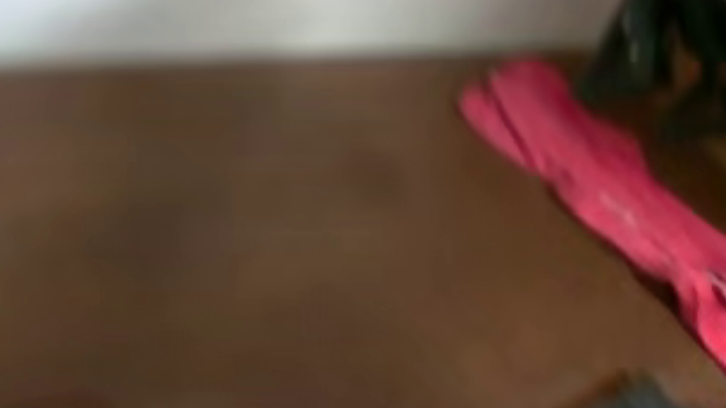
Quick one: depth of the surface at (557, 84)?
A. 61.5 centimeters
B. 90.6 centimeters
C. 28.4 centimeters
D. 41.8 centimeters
B
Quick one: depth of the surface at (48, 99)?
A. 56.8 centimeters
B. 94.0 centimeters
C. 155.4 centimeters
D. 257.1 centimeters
A
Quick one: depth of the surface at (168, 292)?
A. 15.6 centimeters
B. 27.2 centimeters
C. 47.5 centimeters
C
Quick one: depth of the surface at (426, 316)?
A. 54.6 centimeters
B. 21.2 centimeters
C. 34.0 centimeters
A
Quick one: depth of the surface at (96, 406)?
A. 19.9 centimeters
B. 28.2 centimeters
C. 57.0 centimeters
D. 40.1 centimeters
D
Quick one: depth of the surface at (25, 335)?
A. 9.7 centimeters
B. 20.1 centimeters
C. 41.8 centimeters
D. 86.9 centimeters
C
